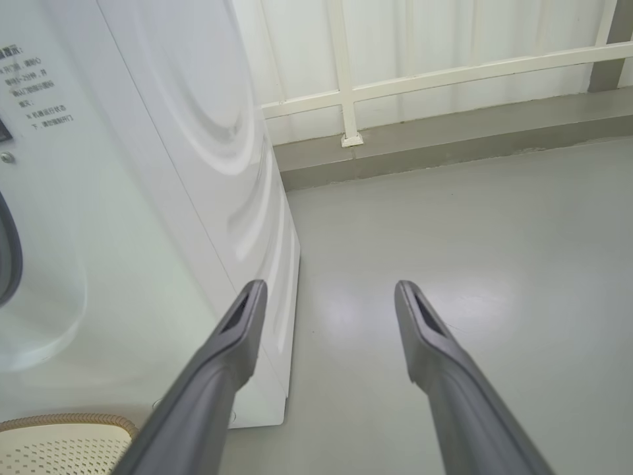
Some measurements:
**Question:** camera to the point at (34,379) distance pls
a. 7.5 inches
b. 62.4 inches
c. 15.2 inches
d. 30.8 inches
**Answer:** c

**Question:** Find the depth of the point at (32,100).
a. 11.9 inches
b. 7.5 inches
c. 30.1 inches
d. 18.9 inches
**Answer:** b

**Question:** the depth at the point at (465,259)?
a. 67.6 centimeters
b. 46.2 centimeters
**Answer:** a

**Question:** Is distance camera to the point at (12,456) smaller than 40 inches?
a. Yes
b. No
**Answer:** a

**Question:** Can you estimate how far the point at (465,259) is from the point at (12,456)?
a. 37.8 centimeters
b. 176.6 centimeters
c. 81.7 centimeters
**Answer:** c

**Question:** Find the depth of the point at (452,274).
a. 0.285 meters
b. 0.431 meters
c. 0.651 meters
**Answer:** c

